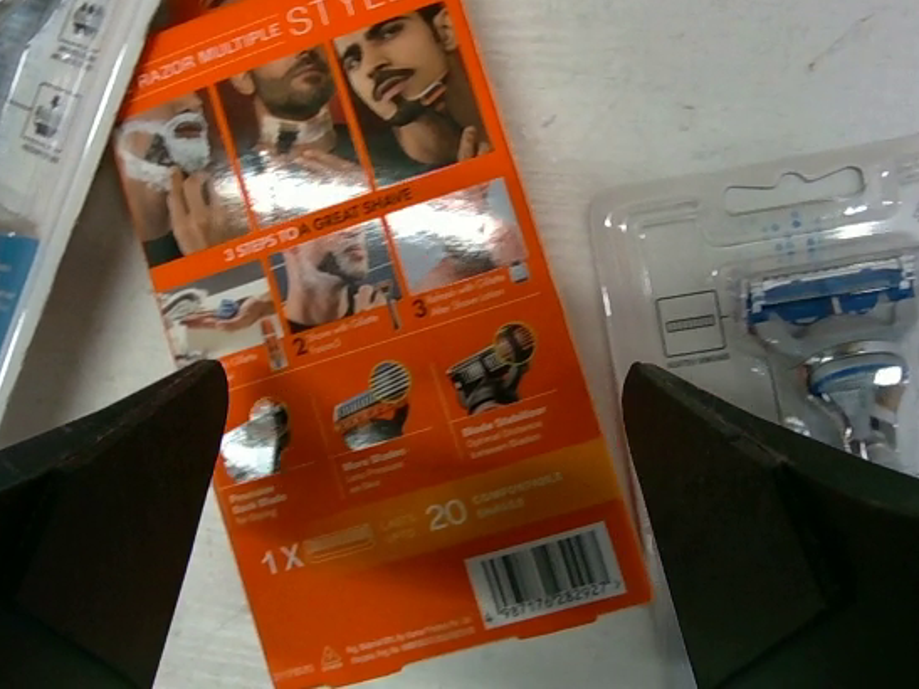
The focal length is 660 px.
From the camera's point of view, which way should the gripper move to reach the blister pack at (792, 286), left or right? right
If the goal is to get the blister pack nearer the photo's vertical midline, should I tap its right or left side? right
